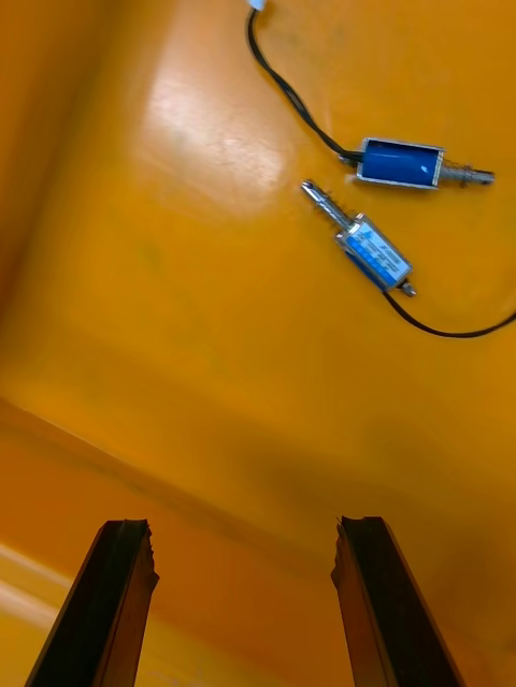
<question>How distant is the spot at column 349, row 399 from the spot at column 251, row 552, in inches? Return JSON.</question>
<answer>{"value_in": 3}</answer>
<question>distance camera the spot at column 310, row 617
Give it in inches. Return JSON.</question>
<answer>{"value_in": 7}</answer>
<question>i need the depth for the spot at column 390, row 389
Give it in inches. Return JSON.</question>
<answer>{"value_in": 7}</answer>
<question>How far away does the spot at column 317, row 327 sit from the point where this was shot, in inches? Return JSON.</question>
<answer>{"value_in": 7}</answer>
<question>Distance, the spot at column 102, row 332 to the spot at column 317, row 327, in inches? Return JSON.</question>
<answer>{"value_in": 4}</answer>
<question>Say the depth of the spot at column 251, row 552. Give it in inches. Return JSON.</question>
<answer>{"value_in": 8}</answer>
